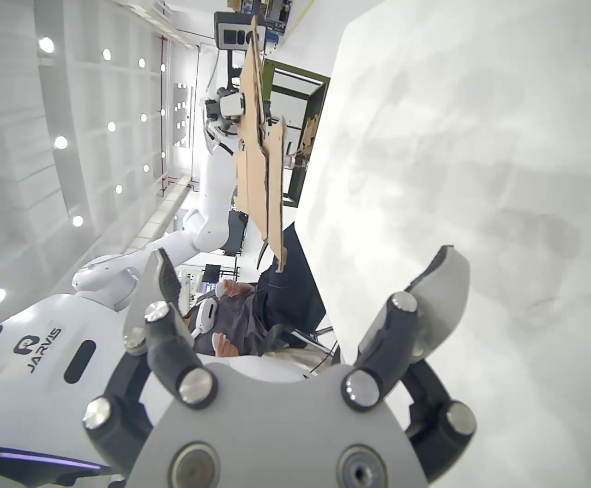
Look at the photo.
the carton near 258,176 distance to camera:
0.7 ft
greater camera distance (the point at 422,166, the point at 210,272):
the point at 210,272
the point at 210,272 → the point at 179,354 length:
19.8 ft
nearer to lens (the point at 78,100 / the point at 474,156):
the point at 474,156
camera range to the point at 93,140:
14.5 ft
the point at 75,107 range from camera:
12.7 ft
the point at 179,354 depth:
0.2 ft
